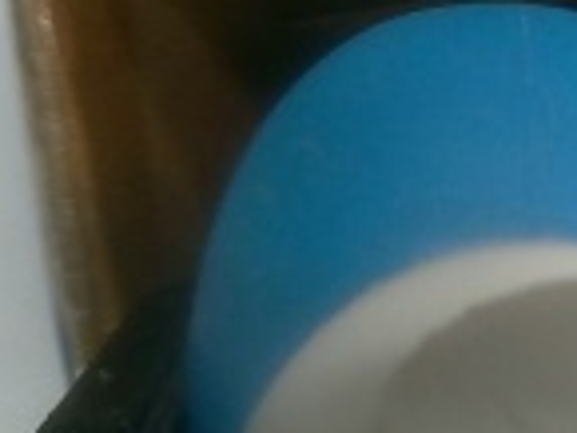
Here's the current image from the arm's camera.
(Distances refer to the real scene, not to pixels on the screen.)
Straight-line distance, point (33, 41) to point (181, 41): 4.3 centimetres.
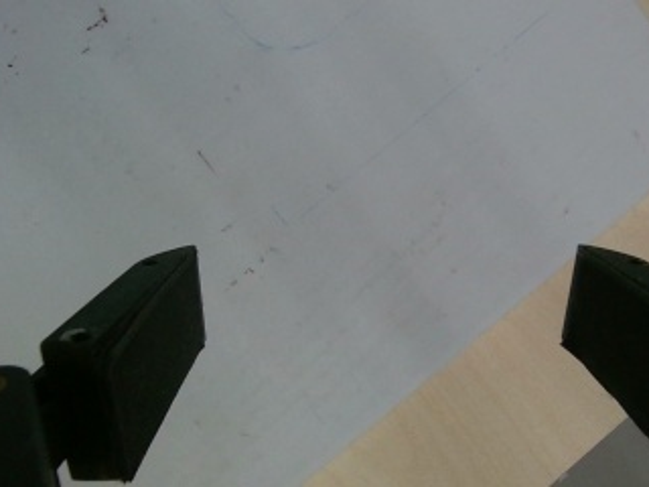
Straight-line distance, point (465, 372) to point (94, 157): 25.5 centimetres.
